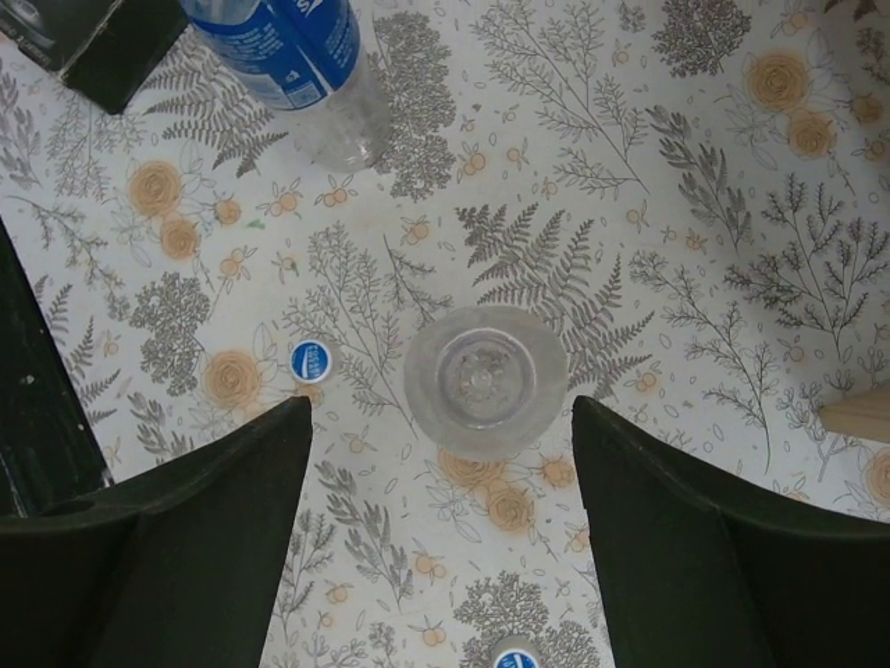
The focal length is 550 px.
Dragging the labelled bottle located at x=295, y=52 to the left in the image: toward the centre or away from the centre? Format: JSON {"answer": "away from the centre"}
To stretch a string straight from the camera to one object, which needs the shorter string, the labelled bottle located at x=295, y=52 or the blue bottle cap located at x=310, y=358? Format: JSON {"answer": "the labelled bottle"}
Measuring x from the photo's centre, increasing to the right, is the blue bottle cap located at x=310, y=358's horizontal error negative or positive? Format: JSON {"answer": "negative"}
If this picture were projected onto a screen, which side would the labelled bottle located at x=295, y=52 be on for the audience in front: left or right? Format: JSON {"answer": "left"}
